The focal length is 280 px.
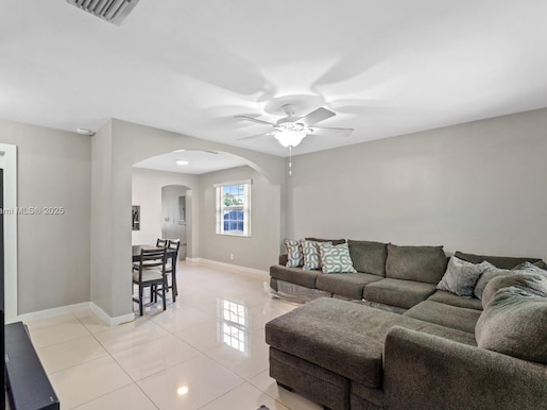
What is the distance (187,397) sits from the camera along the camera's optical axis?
2.05 m

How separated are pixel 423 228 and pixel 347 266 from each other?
117 centimetres

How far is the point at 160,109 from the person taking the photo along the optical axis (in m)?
3.11

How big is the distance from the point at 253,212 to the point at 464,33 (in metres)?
4.95

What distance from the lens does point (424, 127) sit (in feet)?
12.7

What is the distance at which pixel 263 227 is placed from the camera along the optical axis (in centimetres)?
611

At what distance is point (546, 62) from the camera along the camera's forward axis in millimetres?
2254

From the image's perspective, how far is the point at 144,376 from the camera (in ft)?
7.56

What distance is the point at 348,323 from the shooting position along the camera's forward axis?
2251 mm

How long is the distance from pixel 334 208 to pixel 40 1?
4.27 metres

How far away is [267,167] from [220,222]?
254 cm

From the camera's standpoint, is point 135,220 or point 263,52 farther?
point 135,220

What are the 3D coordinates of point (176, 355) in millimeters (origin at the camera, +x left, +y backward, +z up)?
(939, -2655, -1460)

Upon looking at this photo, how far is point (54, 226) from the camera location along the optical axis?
3681mm

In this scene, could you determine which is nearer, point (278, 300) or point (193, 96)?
point (193, 96)

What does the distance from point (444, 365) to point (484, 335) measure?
1.11ft

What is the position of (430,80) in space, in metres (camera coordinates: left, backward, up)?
(-1.37, -2.49, 1.09)

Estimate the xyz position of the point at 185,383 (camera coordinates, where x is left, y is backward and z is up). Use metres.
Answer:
(0.71, -2.21, -1.45)

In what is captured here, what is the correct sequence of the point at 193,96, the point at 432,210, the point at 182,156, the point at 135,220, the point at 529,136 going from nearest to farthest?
the point at 193,96 < the point at 529,136 < the point at 432,210 < the point at 182,156 < the point at 135,220

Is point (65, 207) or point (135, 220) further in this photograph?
point (135, 220)

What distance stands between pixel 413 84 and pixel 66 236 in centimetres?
454

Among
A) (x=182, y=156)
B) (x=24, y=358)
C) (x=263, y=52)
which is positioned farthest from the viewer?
(x=182, y=156)

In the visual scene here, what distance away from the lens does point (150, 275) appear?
3.90 metres
